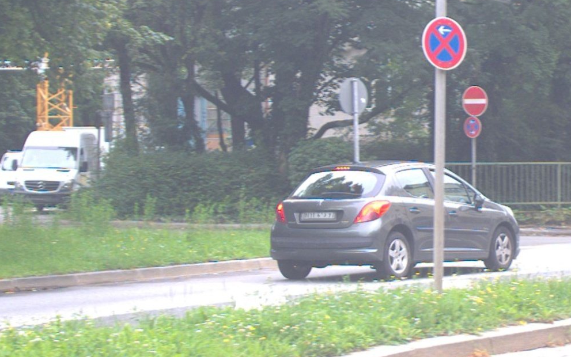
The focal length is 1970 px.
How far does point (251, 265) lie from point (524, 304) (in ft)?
39.0

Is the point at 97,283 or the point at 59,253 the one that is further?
the point at 59,253

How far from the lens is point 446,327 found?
1437cm

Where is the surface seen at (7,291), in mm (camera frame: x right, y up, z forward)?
(-3259, -1309, 23228)

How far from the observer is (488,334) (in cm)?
1462

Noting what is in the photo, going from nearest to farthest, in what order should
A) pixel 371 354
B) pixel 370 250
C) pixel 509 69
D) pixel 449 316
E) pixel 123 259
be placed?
pixel 371 354
pixel 449 316
pixel 370 250
pixel 123 259
pixel 509 69

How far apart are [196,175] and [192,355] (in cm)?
3124

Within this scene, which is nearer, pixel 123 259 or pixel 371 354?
pixel 371 354

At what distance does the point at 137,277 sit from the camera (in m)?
25.0

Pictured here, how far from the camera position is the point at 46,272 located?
24784 millimetres

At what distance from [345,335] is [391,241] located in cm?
1040

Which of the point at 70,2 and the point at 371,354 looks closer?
the point at 371,354

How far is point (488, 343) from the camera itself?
14.3m

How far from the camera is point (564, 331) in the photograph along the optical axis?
15210 millimetres

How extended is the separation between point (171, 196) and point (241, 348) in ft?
103

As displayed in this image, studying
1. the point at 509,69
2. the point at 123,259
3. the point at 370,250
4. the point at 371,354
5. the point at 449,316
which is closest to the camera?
the point at 371,354

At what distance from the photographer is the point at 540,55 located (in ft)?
152

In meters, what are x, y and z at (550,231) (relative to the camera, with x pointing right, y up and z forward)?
(5.25, -1.03, 38.96)

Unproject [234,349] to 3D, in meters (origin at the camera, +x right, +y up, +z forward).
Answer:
(-0.32, -1.07, 12.47)

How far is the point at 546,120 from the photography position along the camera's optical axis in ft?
165

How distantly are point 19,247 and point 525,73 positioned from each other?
18.4 metres

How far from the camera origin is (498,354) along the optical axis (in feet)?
46.5

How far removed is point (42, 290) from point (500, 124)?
24.0m
